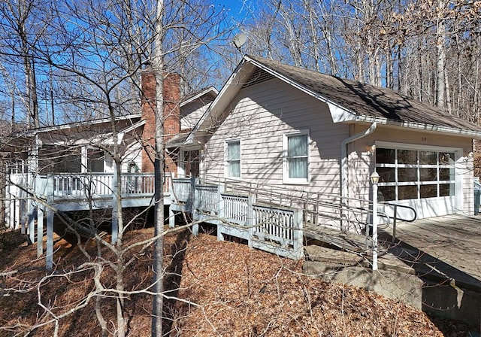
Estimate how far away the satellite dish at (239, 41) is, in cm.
564.8
